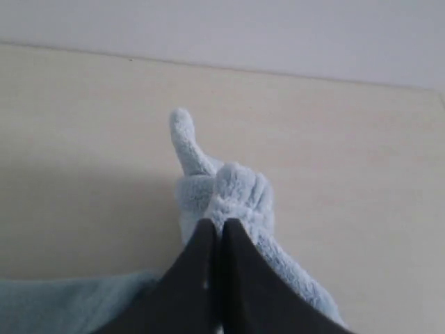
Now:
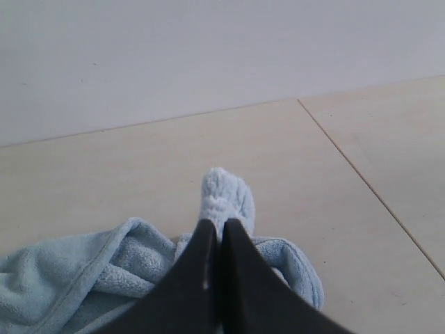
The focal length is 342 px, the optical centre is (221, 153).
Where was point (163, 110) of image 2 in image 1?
[247, 54]
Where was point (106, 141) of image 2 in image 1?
[139, 80]
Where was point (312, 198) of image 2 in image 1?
out of view
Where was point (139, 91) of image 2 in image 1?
[222, 10]
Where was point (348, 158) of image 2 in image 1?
out of view
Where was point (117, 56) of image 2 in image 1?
out of view
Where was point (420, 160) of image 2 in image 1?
out of view
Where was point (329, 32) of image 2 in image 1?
out of view
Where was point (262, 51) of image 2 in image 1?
out of view
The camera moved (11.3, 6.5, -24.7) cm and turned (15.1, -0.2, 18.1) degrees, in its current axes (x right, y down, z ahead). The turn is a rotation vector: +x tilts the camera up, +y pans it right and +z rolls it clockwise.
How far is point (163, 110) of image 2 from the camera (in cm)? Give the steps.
Match in image 1: (247, 54)
Lens distortion: small
With the camera's turn undone = (247, 54) rotated by (-15.1, 0.2, -18.1) degrees = (230, 142)
Disparity in x = 230 − 163 = 67 px
Pixels from centre = 230 − 221 = 9 px
Depth = (focal length × move right − pixels from centre × move ahead) / disparity = (342 × 11.3 − 9 × (-24.7)) / 67 = (3864.6 − (-222.3)) / 67 = 4086.9 / 67 = 61.0 cm
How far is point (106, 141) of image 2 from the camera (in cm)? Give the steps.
Match in image 1: (139, 80)
Lens distortion: small
With the camera's turn undone = (139, 80) rotated by (-15.1, 0.2, -18.1) degrees = (137, 198)
Disparity in y = 198 − 141 = 57 px
Pixels from centre = 198 − 153 = 45 px
Depth = (focal length × move down − pixels from centre × move ahead) / disparity = (342 × 6.5 − 45 × (-24.7)) / 57 = (2223 − (-1111.5)) / 57 = 3334.5 / 57 = 58.5 cm
